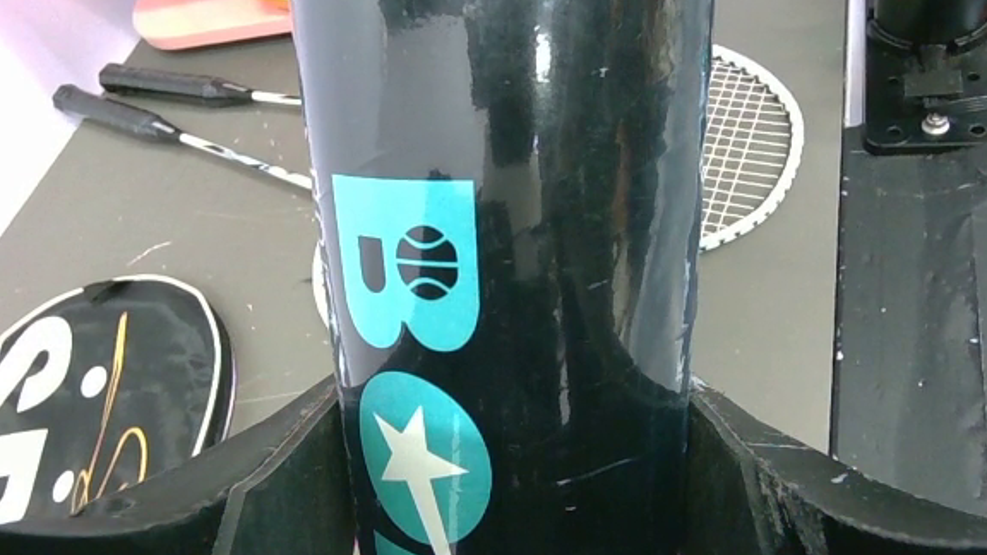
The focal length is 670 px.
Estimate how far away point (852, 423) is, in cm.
31.2
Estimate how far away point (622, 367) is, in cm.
9.3
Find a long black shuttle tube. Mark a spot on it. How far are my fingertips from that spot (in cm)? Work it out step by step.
Where the fingertips would meet: pixel (516, 384), depth: about 14.9 cm
Long black shuttle tube: pixel (501, 40), depth: about 7.6 cm
Forward = object depth - fingertip depth = 7.6 - 14.9 = -7.3 cm
Right of the fingertips: about -0.2 cm
Down from the fingertips: about -4.8 cm
Distance = sqrt(forward^2 + right^2 + down^2) = sqrt((-7.3)^2 + (-0.2)^2 + (-4.8)^2) = 8.7 cm
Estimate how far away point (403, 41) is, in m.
0.08
